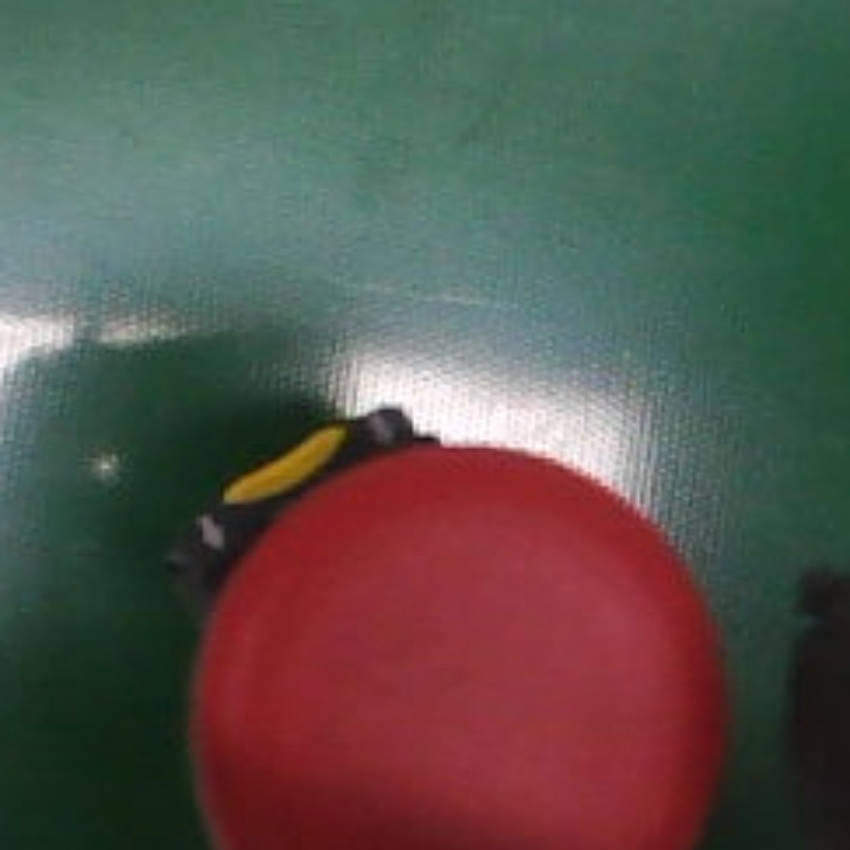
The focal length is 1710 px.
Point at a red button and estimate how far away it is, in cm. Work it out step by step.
Position in the image: (463, 694)
Opposite edges: (194, 722), (725, 722)
Apparent size = 725 - 194 = 531 px
Physical size: about 4.1 cm
Depth = focal length * physical size / apparent size = 1710 * 4.1 / 531 = 13.2 cm
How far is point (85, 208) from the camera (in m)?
0.19
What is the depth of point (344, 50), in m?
0.20
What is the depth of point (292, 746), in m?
0.13
